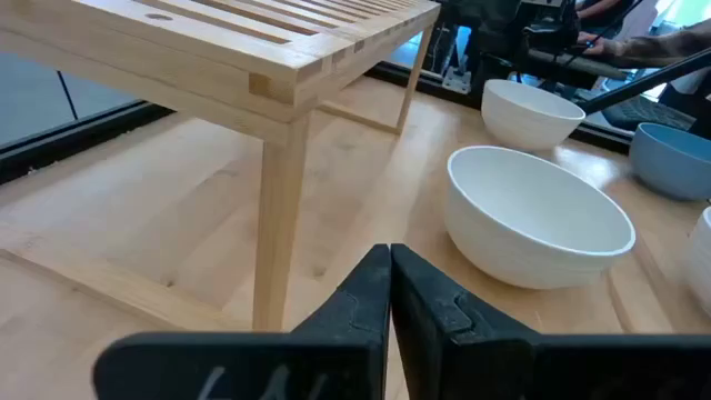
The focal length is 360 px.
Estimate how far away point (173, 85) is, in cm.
12.1
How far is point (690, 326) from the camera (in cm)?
29.4
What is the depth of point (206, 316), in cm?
21.5
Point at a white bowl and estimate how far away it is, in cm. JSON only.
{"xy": [573, 231], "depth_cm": 30.4}
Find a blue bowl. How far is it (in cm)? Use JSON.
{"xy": [670, 153], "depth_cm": 48.7}
